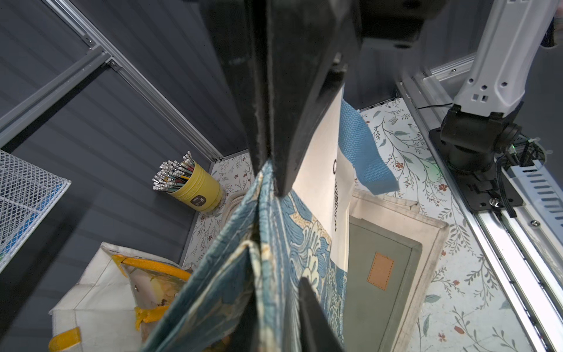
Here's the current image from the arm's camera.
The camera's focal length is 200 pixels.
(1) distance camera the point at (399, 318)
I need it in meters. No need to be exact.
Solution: I'd estimate 0.30 m.
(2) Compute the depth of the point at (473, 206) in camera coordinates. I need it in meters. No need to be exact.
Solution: I'd estimate 0.35 m.
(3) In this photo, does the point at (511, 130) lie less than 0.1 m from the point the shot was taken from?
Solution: No
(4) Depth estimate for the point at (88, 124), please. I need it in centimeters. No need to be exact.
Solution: Looks like 49 cm.
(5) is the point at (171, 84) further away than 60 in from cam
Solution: No
